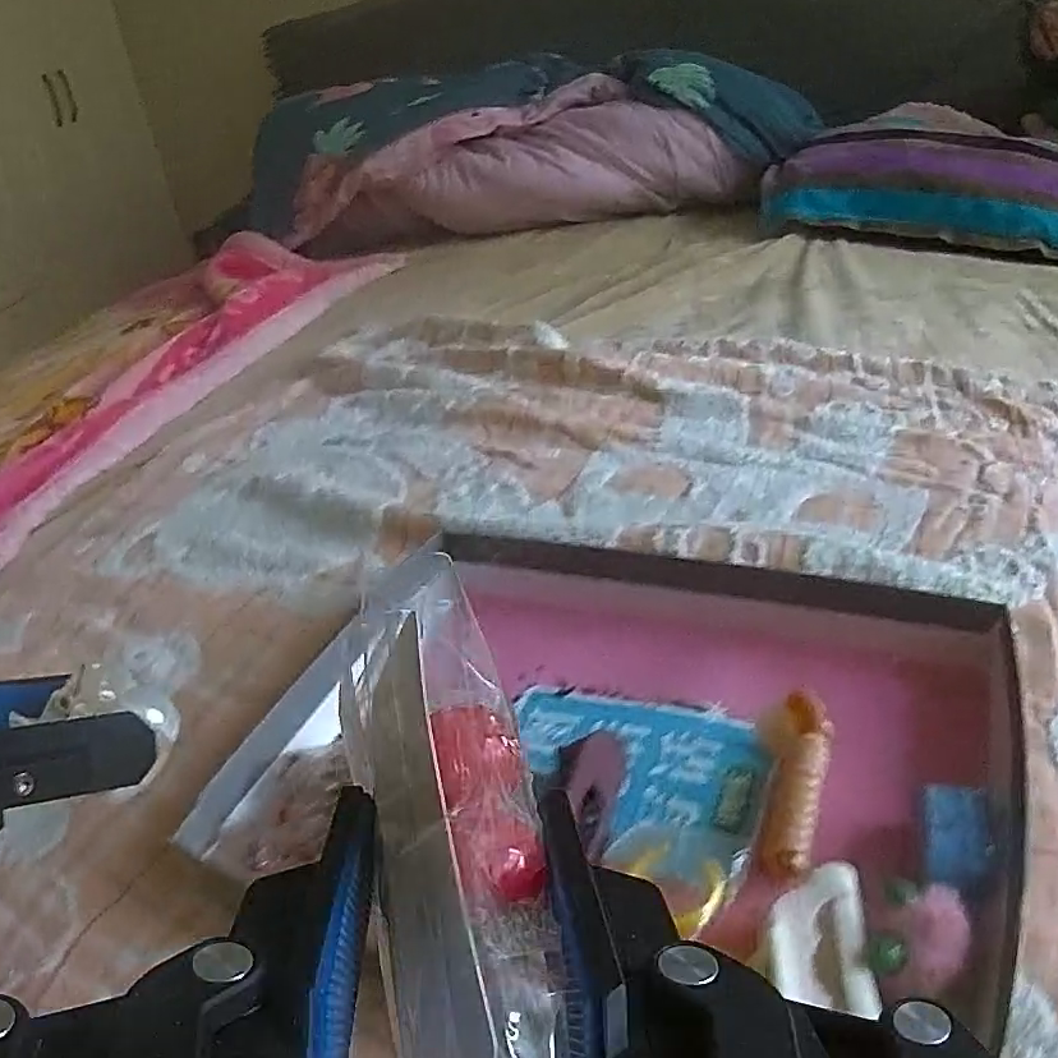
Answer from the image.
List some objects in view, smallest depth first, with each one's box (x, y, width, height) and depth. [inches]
pink pom-pom toy: [868, 880, 106, 120], 7.7 in
white plastic object: [764, 861, 119, 157], 8.4 in
small blue box: [920, 785, 78, 118], 8.7 in
orange spiral toy: [758, 690, 75, 190], 11.5 in
pink storage box: [176, 532, 851, 512], 12.3 in
pink blanket: [291, 73, 467, 183], 43.0 in

